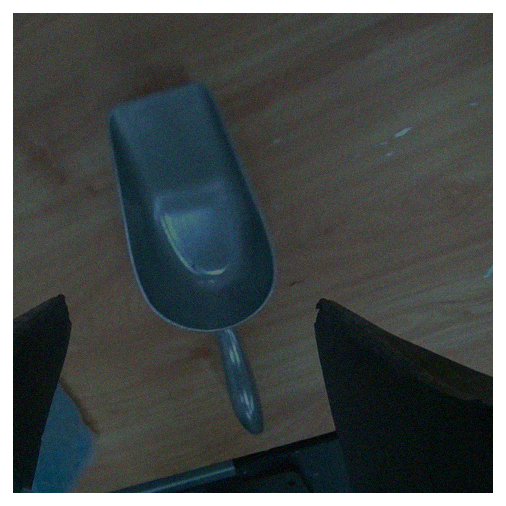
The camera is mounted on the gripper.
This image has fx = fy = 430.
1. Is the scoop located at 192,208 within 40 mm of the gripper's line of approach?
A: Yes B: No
B
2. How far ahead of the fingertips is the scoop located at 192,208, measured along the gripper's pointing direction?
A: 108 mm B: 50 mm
A
